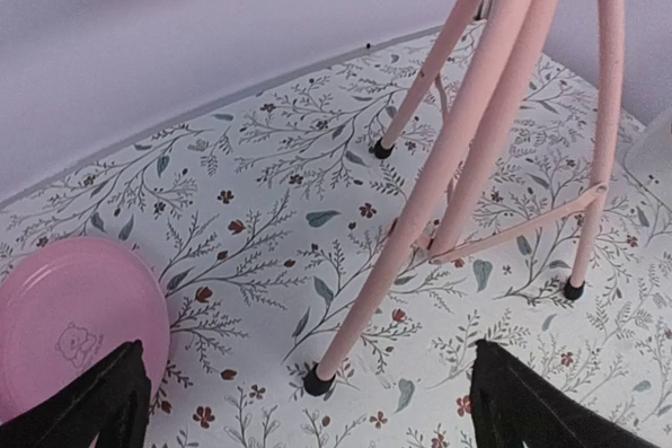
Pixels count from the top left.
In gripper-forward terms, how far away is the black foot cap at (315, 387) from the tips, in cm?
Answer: 9.6 centimeters
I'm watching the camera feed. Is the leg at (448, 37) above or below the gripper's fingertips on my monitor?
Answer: Above
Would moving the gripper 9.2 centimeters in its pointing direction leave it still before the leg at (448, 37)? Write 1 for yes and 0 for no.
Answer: 1
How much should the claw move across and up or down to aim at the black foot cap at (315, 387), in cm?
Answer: Right by 0.5 centimeters, down by 15.8 centimeters
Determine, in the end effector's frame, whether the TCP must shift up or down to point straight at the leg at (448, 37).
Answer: Up
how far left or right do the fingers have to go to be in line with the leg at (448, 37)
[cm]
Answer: Right by 9.6 centimeters
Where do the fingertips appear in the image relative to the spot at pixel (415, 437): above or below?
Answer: Above
